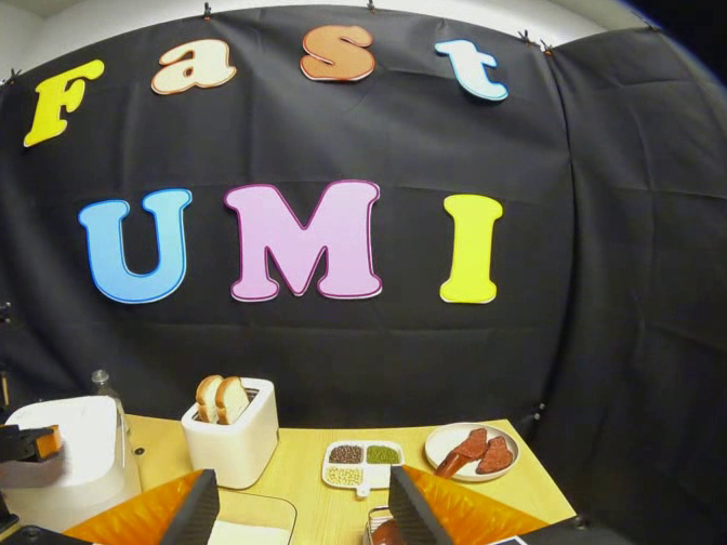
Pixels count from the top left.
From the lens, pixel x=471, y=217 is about 81.8 cm away.
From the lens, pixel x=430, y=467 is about 53.9 cm away.
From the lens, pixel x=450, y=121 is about 81.0 cm away.
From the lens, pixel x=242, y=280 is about 76.9 cm away.
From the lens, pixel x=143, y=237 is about 73.6 cm away.
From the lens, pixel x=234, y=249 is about 76.7 cm away.
